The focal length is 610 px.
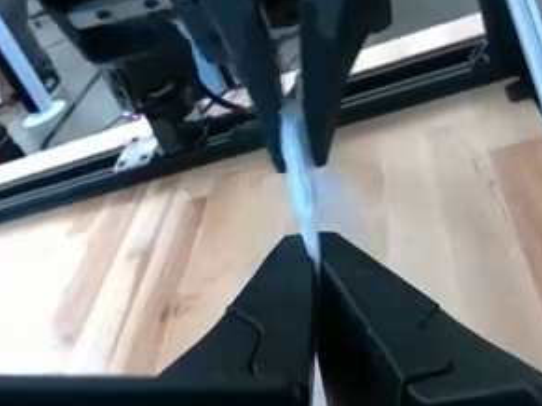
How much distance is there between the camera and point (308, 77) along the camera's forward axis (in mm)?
196

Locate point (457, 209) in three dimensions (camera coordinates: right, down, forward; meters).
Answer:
(0.142, 0.004, 0.465)

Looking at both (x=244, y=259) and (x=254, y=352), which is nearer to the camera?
(x=254, y=352)

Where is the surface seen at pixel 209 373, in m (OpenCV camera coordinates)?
(-0.006, 0.016, 0.060)

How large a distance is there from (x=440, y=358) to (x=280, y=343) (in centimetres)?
1.7

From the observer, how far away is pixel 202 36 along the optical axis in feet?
0.684

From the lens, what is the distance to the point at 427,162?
52.7 centimetres

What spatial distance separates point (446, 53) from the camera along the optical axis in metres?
0.629

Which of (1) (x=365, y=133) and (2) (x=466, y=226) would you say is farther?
(1) (x=365, y=133)

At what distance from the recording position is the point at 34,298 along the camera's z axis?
0.591 m

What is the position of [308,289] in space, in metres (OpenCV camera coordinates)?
(0.005, 0.011, 0.082)

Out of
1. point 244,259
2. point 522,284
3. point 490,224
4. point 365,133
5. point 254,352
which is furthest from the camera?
point 365,133

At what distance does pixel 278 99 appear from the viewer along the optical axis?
0.654 feet

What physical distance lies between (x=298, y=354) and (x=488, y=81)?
1.900 feet

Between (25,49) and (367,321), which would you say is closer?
(367,321)

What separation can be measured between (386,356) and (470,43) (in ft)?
2.013

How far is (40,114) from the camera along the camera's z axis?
347.7cm

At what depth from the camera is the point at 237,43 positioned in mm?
198

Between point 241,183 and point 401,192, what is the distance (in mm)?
181

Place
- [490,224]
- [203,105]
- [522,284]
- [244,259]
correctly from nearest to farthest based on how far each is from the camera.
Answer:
1. [522,284]
2. [490,224]
3. [244,259]
4. [203,105]

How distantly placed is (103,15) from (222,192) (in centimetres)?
39.5

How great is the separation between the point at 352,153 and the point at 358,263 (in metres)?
0.500

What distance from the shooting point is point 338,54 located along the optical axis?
198 millimetres
